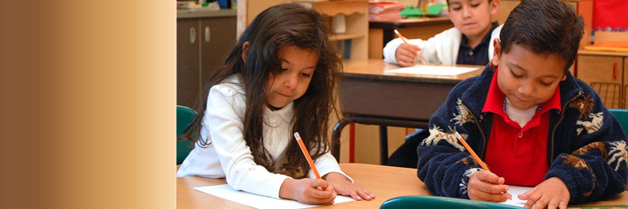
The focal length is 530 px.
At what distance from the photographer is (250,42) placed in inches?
45.3

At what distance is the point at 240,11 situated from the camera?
228cm

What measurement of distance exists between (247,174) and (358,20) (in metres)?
2.22

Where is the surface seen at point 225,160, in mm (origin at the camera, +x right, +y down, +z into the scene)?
(-171, 108, 1025)

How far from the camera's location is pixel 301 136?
1.18 m

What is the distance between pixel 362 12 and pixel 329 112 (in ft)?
6.16

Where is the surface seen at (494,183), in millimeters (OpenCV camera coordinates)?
(293, 128, 859)

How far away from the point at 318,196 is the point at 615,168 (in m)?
0.54

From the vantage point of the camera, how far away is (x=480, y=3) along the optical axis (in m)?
2.37

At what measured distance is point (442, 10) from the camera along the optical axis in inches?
147

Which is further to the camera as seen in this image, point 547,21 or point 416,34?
point 416,34

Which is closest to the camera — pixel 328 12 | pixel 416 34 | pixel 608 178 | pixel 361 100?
pixel 608 178

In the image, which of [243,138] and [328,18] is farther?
[328,18]

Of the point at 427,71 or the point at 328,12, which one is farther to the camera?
the point at 328,12

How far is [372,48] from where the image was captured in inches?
125

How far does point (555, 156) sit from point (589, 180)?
0.15m

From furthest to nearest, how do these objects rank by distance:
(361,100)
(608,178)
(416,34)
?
1. (416,34)
2. (361,100)
3. (608,178)

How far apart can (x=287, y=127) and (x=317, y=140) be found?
78 millimetres

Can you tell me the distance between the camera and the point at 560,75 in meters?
0.96

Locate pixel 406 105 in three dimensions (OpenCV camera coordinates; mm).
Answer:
(355, 3, 2031)

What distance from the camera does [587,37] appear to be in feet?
13.4

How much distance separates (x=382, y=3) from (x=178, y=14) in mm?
1313

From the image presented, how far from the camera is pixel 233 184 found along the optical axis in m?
0.99
